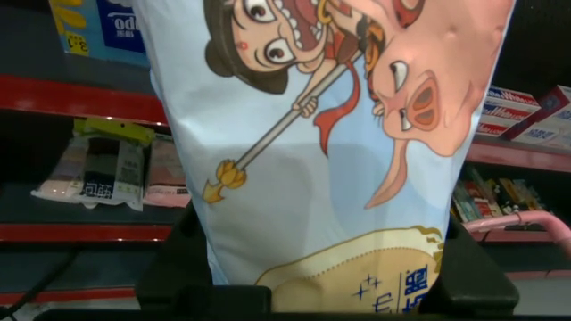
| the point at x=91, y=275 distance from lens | 88.8 centimetres |
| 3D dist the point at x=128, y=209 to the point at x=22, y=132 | 30.0 centimetres |
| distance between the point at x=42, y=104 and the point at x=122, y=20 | 14.3 centimetres |
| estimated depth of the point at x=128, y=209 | 68.0 centimetres |
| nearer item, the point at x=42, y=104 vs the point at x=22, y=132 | the point at x=42, y=104 |
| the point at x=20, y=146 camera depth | 67.0 centimetres |
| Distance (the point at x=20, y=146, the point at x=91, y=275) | 44.3 centimetres |
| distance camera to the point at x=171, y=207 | 71.4 centimetres |
